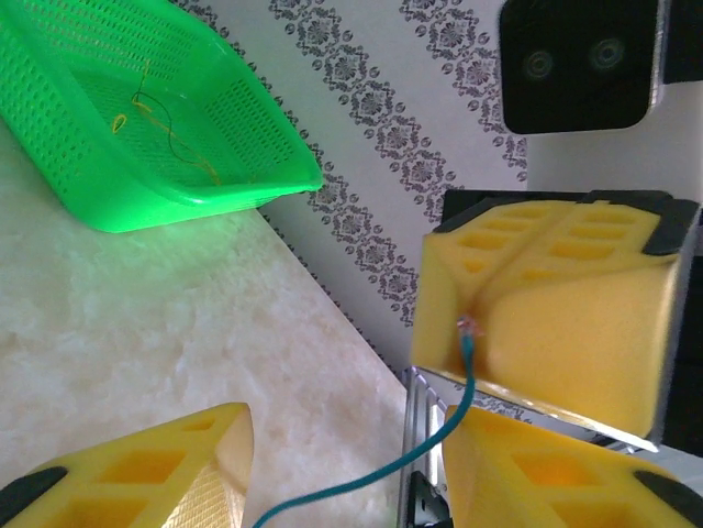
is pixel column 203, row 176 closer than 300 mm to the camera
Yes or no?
no
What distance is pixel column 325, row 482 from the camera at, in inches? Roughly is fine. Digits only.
16
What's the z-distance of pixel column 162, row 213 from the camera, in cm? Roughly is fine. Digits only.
34
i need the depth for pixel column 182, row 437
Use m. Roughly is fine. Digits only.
0.07
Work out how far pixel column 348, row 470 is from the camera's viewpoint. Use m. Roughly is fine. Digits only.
0.43
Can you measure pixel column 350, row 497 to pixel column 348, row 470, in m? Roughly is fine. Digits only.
0.03
